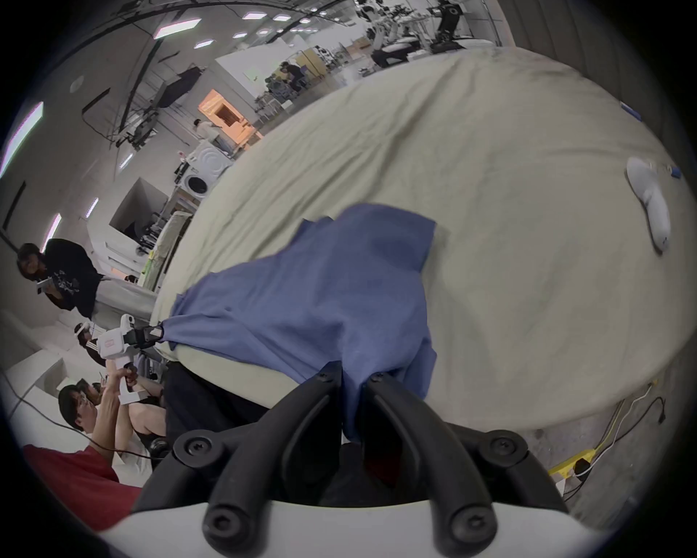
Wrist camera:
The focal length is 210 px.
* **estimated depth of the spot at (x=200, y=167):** 2.064 meters
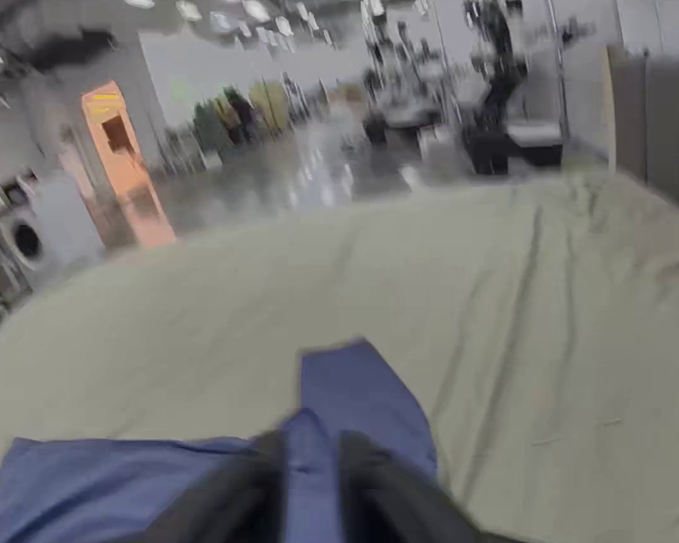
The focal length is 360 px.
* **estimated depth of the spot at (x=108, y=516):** 0.266 meters
